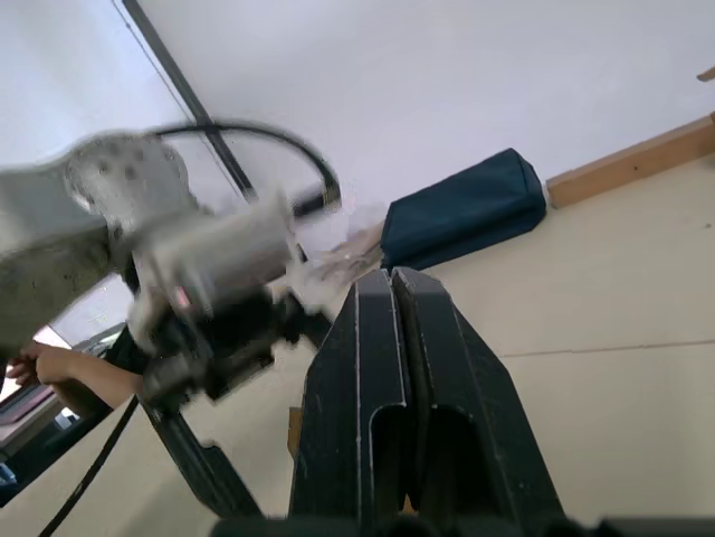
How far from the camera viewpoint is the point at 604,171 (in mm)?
533

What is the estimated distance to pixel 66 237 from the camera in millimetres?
200

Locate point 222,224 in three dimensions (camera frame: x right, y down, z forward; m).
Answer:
(-0.048, -0.014, 0.156)

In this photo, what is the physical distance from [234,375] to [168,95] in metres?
0.966

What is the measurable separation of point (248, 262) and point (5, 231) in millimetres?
119

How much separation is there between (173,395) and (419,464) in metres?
0.174

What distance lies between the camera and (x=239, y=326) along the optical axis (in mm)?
191

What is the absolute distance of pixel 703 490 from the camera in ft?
0.625

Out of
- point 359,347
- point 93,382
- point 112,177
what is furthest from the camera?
point 93,382

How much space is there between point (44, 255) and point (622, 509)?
0.969 ft

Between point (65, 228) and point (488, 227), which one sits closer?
point (65, 228)

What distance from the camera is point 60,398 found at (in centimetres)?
99.2

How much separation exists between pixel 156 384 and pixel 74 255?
7.5 centimetres

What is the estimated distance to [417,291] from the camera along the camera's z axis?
0.079m

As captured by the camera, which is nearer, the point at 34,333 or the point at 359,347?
the point at 359,347

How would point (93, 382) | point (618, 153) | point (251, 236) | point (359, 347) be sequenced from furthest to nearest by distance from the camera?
1. point (93, 382)
2. point (618, 153)
3. point (251, 236)
4. point (359, 347)

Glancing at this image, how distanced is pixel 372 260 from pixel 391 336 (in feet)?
2.132

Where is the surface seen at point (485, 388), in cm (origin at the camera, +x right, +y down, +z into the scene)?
(1.8, 1.8, 6.2)

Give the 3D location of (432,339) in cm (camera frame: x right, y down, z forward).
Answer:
(1.2, 1.2, 6.8)

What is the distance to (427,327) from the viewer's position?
0.070 meters

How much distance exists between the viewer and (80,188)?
20.8 centimetres

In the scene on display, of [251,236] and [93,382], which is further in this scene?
[93,382]

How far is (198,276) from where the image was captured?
0.162 meters
